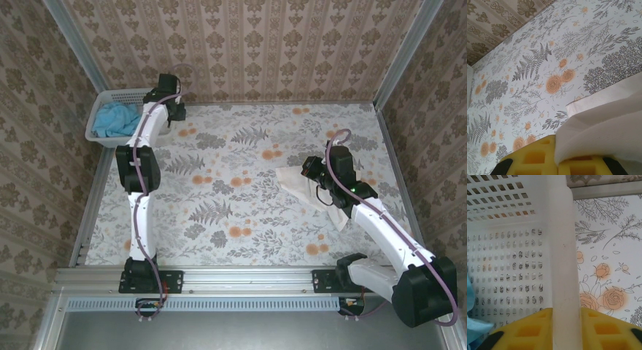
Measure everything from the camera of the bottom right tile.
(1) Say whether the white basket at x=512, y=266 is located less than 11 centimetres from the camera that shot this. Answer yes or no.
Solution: No
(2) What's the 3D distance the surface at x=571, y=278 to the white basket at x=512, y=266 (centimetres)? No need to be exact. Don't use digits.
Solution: Fourteen centimetres
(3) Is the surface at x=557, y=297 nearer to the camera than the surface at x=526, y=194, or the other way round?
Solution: The surface at x=557, y=297
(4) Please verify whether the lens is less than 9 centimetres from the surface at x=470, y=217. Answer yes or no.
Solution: No
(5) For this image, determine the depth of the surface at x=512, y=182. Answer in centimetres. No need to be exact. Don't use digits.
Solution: Fourteen centimetres
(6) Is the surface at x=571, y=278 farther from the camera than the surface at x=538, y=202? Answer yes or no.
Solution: No
